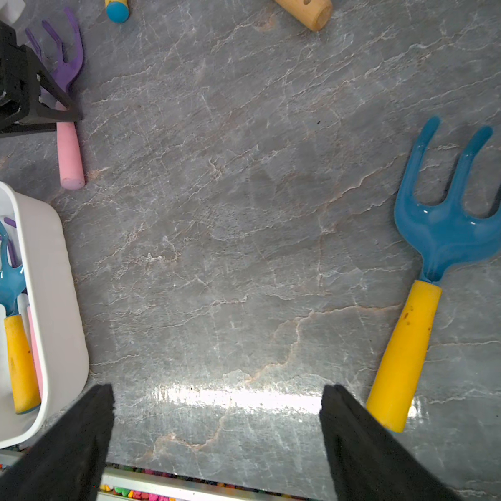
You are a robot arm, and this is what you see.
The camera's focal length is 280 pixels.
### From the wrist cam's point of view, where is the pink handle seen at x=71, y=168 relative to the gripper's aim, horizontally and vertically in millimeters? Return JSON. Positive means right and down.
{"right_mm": -166, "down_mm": -17}

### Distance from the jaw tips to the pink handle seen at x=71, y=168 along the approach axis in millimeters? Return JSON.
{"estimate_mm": 260}

